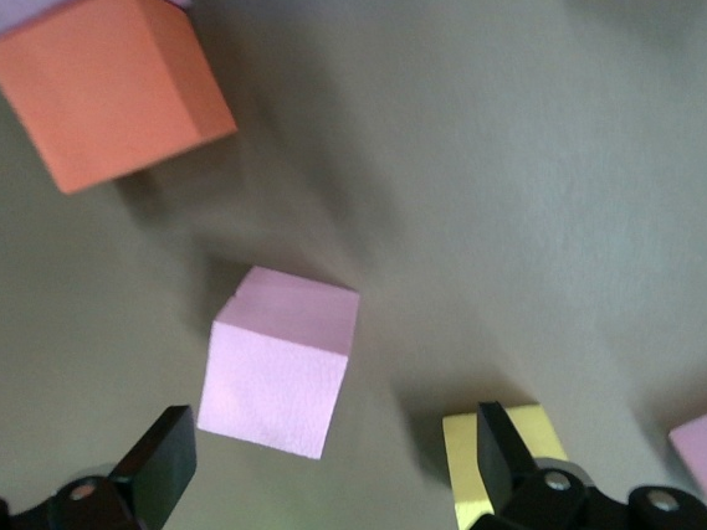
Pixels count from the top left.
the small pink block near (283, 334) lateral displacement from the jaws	0.025 meters to the left
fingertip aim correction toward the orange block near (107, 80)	0.085 meters to the left, then 0.115 meters up
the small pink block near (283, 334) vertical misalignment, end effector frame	0.011 meters up
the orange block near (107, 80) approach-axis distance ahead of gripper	0.027 meters
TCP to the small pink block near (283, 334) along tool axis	0.046 meters
